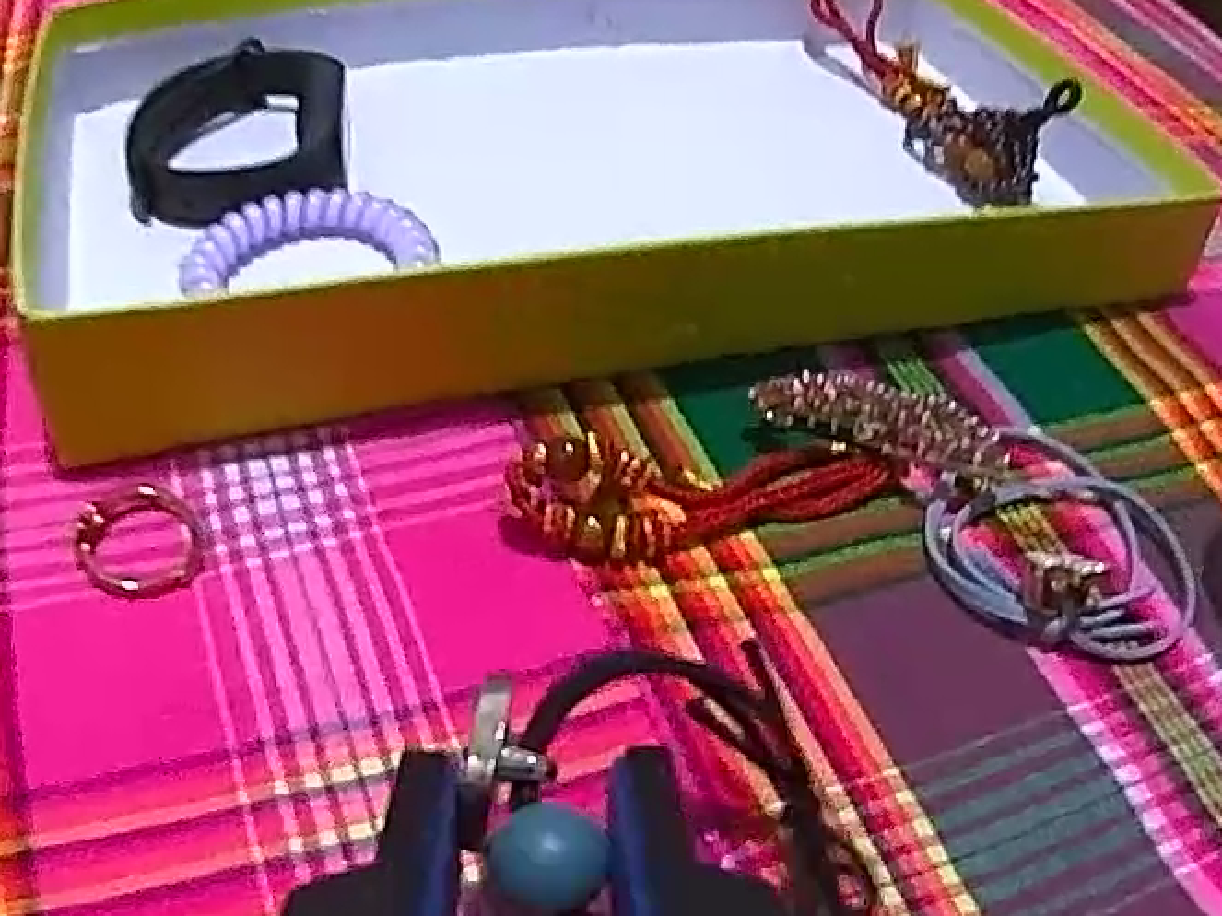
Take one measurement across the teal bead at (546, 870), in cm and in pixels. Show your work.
Actual size ≈ 1.2 cm
Edge pixels: (546, 802), (546, 915)
Apparent size = 915 - 802 = 113 px
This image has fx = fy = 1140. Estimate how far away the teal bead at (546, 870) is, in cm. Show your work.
Depth = focal length × actual size / apparent size = 1140 × 1.2 / 113 = 12.1 cm
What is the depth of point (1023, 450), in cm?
21.9
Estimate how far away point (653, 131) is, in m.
0.291
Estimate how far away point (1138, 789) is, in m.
0.163
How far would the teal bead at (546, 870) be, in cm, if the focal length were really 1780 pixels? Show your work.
Depth = focal length × actual size / apparent size = 1780 × 1.2 / 113 = 18.9 cm
